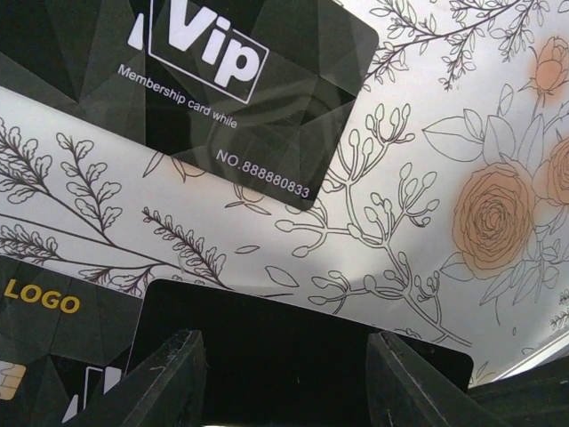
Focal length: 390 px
Q1. is the black VIP card at pixel (x=169, y=89) more distant from the lens than the plain black credit card at pixel (x=284, y=342)
A1. no

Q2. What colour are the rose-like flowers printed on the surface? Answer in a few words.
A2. Peachy orange

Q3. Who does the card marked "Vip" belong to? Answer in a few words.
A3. Can't tell from the photo

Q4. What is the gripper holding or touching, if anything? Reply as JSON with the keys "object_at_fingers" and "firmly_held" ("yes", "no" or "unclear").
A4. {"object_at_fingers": "plain black card", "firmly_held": "unclear"}

Q5. Report the point-to-point distance between the black VIP card at pixel (x=169, y=89) and point (x=384, y=43).
A5. 0.062 m

Q6. What's the camera's distance to point (x=13, y=125)?
A6. 0.078 m

